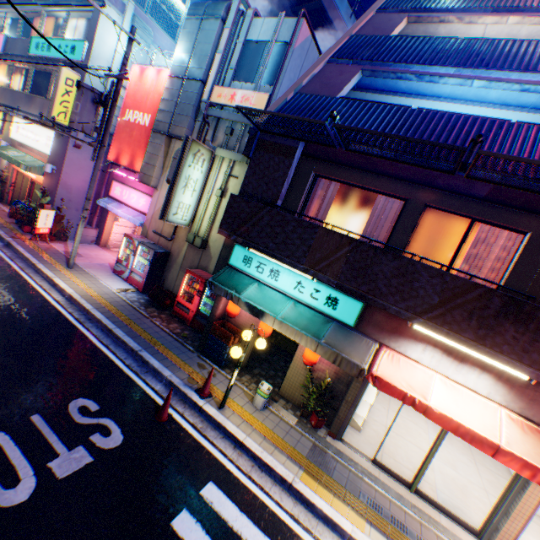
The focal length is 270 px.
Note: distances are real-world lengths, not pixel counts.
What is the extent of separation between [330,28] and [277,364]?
107 feet

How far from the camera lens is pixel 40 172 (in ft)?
47.2

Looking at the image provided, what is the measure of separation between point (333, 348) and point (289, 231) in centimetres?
312

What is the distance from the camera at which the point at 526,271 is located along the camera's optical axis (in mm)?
5828

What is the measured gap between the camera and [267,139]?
7.38 m

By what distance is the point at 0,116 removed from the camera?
17562 millimetres

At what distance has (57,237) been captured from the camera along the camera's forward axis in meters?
14.8

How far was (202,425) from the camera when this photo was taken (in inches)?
264

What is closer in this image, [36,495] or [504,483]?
[36,495]

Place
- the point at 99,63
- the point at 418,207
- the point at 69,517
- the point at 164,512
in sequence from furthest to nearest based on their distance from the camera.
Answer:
the point at 99,63
the point at 418,207
the point at 164,512
the point at 69,517

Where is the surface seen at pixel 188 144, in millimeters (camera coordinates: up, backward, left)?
(4746, -10227, 3084)

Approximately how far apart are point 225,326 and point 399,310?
19.8ft

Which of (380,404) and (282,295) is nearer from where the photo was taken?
(282,295)

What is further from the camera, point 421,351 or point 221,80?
point 221,80

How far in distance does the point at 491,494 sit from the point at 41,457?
38.0 feet

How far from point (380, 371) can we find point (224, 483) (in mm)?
4123

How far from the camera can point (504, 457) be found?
5.16 meters

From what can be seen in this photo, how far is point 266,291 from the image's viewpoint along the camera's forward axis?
26.9 ft

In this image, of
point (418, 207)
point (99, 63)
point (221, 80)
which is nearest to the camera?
point (418, 207)

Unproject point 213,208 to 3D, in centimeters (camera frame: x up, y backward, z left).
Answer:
(263, -1162, 242)

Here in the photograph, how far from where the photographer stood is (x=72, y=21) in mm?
14867

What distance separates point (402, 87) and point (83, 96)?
10.9m

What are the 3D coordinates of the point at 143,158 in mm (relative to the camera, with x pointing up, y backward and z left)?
(5554, -13414, 6267)
